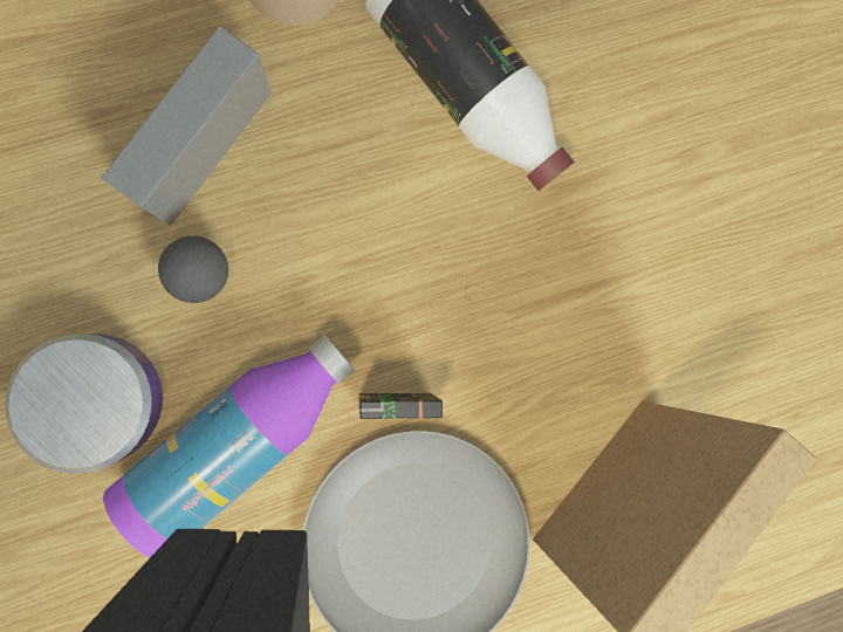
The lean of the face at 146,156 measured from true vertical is 90°.
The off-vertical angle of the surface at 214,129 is 0°.
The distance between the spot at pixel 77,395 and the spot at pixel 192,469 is 8.7cm.
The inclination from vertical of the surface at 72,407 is 90°.
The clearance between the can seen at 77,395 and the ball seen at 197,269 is 4.2cm.
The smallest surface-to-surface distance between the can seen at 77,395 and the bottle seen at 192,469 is 0.8cm.
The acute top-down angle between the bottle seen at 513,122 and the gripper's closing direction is 51°.
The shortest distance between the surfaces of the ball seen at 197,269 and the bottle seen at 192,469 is 5.2cm.
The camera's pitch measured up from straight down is 6°.
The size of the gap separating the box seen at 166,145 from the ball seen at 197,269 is 1.5cm.
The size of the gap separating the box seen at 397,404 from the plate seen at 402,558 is 1.4cm.
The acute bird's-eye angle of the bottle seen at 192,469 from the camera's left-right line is 40°.
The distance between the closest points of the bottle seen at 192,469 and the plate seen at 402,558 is 2.8cm.
